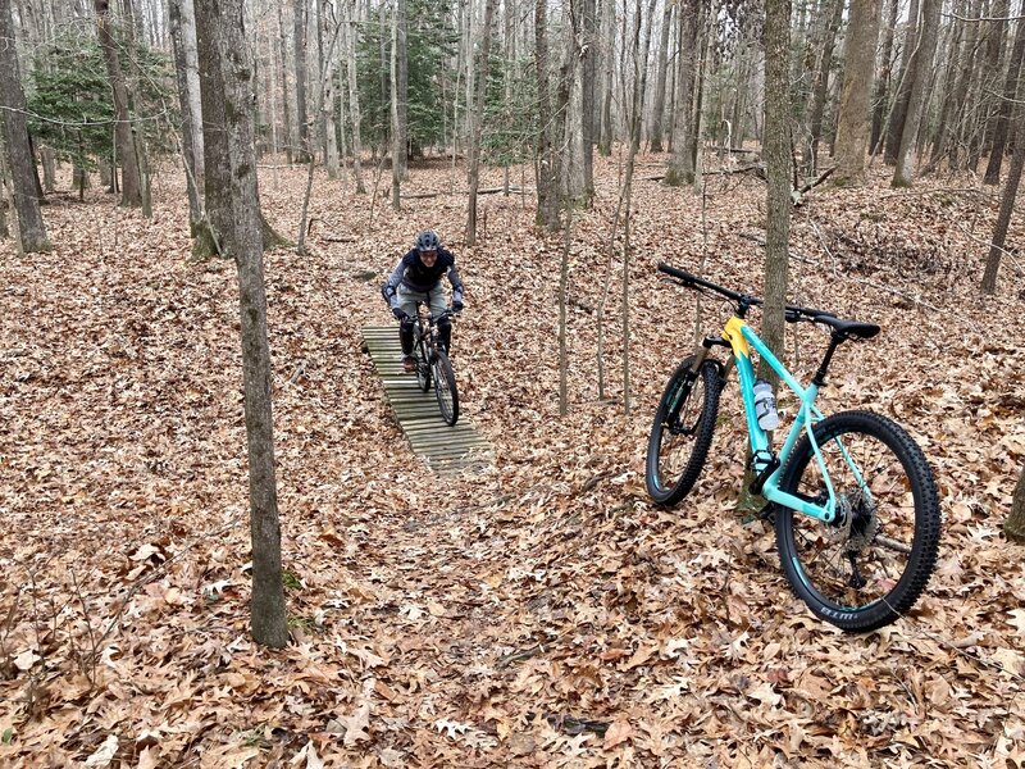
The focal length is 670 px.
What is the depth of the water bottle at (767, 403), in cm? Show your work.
Opposite edges: (759, 379), (769, 432)
Physical size ≈ 35.0 cm
Size in pixels = √((769 - 759)² + (432 - 379)²) = 54 px
Distance = focal length · physical size / size in pixels = 670 · 35.0 / 54 = 434.3 cm
